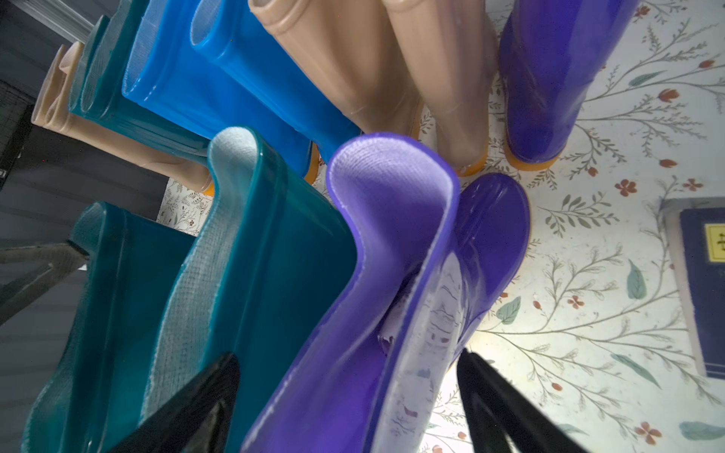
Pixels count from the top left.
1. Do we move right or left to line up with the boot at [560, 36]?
Right.
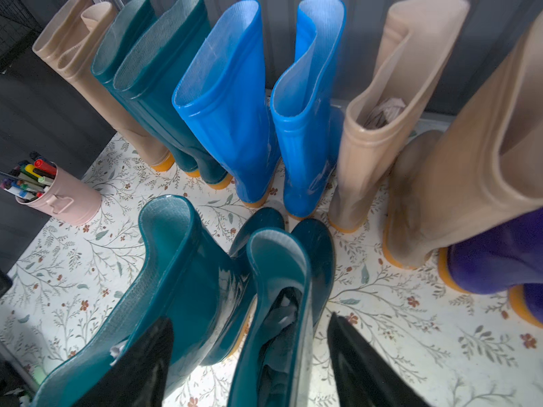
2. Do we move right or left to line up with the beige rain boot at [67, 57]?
Left.
